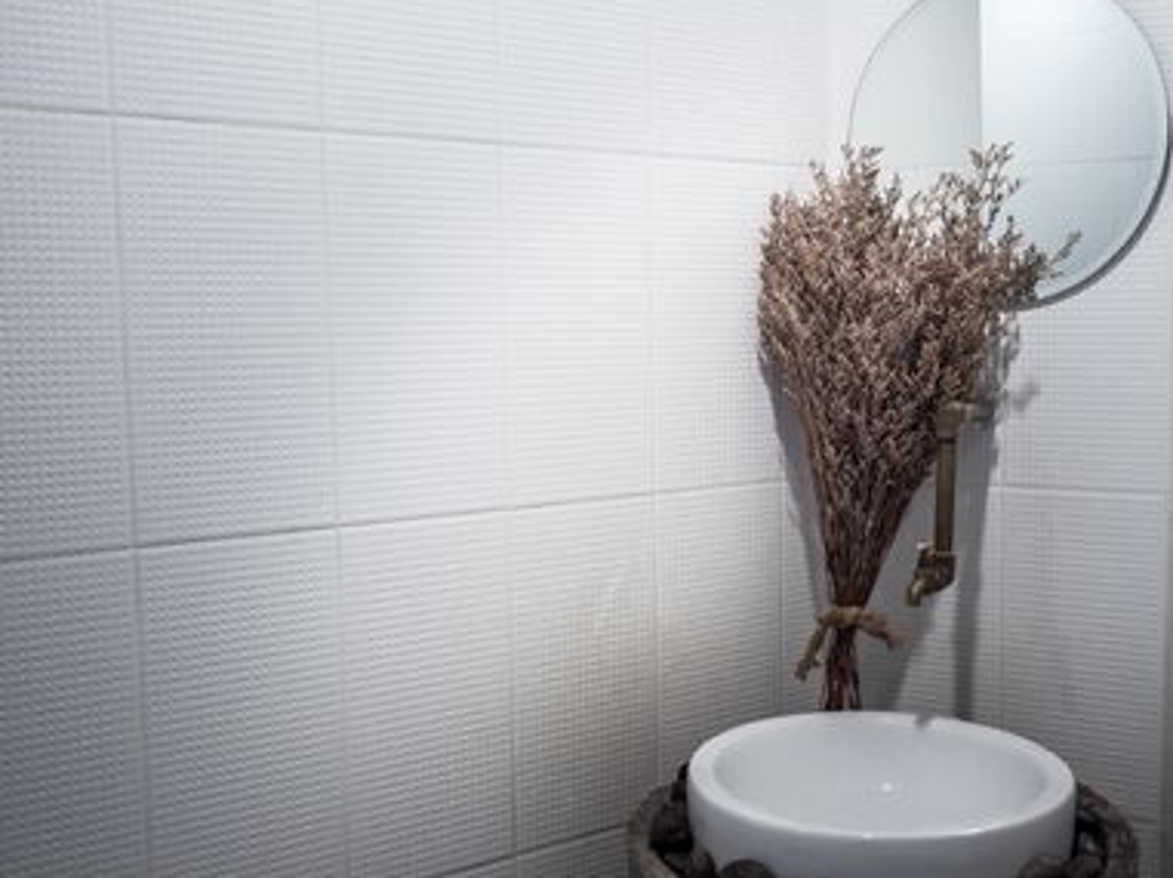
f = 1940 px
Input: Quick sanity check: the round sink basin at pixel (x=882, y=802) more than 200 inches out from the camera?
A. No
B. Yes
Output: A. No
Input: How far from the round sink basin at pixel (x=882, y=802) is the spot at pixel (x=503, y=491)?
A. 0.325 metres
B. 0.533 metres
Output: B. 0.533 metres
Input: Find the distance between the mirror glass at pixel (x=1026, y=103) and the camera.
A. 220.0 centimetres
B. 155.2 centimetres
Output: A. 220.0 centimetres
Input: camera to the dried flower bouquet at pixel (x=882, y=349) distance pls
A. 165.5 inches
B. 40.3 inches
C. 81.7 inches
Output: C. 81.7 inches
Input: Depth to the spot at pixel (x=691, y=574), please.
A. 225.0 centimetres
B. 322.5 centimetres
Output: A. 225.0 centimetres
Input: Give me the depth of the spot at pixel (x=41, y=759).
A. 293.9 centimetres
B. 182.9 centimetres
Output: B. 182.9 centimetres
